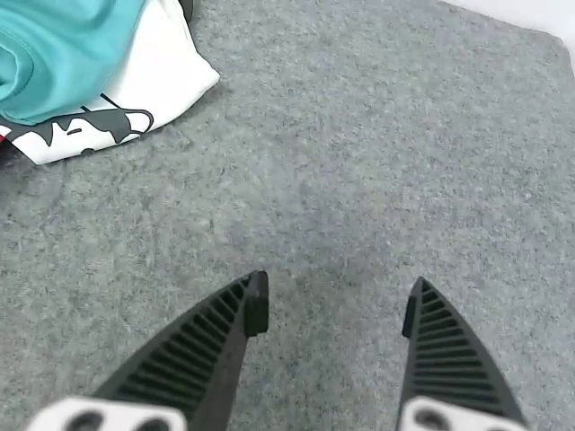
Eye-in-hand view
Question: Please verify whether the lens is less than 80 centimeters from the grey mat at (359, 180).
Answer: yes

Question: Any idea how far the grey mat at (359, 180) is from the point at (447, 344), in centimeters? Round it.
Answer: 27

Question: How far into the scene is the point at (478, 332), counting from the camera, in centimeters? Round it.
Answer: 33

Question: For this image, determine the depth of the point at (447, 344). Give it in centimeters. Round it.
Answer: 10

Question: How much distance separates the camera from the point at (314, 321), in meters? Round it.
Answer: 0.29

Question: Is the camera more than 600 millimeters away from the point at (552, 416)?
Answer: no

